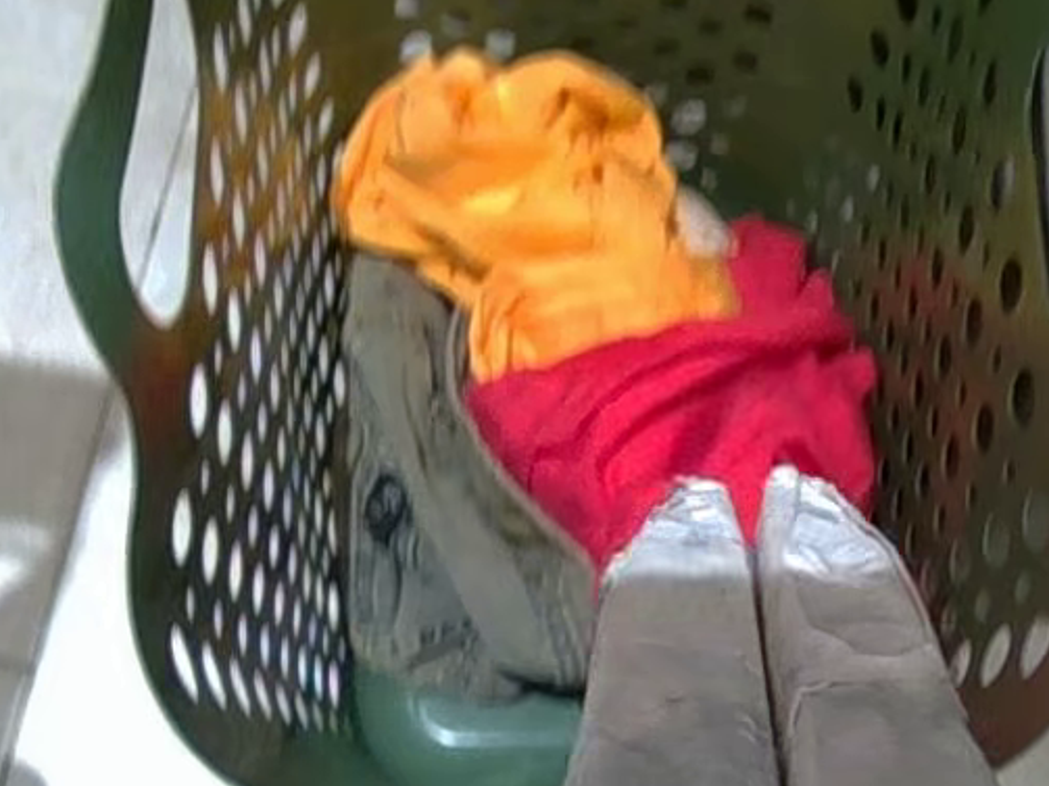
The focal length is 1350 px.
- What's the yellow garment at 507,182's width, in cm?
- about 12.9 centimeters
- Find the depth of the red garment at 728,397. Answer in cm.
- about 54.2 centimeters
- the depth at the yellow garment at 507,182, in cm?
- about 60.4 centimeters
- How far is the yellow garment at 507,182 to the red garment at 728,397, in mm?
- about 154 millimeters
